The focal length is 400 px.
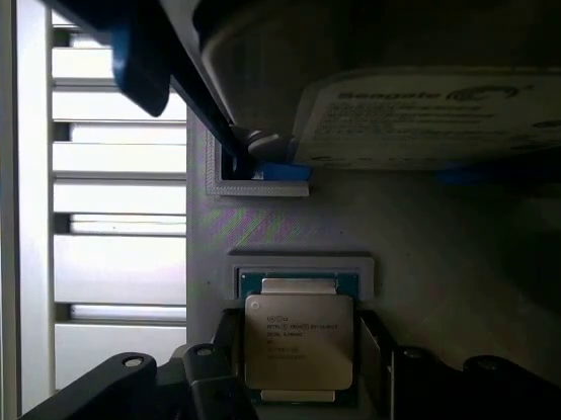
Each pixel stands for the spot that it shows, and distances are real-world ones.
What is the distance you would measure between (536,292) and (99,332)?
0.184 m

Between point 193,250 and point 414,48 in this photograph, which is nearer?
point 414,48

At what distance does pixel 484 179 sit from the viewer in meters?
0.145

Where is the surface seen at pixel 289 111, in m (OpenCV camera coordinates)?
(0.001, -0.015, 0.062)

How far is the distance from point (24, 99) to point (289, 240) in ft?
0.420

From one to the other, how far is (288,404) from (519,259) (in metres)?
0.109

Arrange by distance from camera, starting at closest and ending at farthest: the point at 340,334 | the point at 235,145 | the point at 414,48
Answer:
1. the point at 414,48
2. the point at 235,145
3. the point at 340,334

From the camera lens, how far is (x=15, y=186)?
169 mm

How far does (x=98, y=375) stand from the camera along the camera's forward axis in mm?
91

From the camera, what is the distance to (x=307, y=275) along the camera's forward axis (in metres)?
0.153

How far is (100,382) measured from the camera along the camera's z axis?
0.289ft

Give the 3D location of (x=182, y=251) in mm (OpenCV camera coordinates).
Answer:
(-41, 18, 168)

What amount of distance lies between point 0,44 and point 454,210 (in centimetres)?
20.2

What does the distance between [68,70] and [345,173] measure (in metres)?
0.125

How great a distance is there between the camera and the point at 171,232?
0.169m

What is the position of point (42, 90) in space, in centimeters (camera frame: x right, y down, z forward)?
(-10.2, -5.1, 16.4)

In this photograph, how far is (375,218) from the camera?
16.2cm

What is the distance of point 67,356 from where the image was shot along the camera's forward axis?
17.0 cm

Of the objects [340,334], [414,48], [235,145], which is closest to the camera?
[414,48]

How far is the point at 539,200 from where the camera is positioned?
162mm

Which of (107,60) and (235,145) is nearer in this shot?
(235,145)
